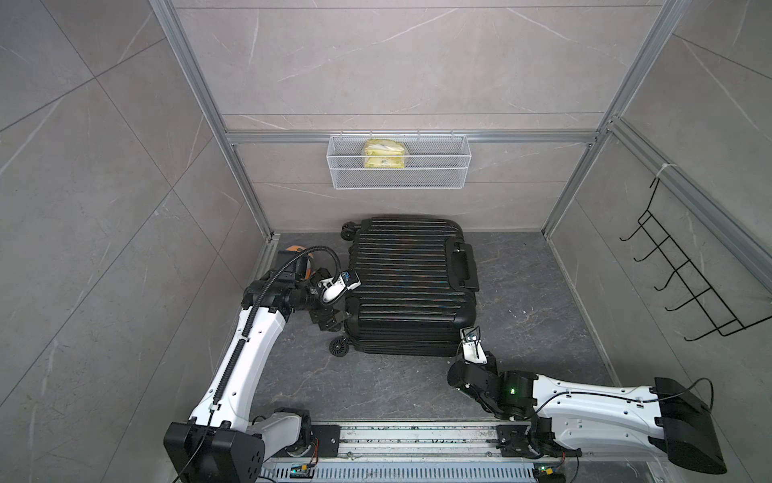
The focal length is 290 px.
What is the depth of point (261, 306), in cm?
48.7
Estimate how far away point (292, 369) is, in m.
0.873
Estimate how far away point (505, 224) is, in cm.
124.8
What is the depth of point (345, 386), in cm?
84.5
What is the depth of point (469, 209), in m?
1.187
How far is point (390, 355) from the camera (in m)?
0.898
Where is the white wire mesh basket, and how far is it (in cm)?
(370, 162), 88.1 cm
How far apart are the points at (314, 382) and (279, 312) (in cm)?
44.4
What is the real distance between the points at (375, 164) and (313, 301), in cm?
46.2
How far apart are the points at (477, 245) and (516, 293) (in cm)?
24.9
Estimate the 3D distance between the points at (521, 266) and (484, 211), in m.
0.263
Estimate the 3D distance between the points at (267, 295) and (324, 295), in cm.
16.6
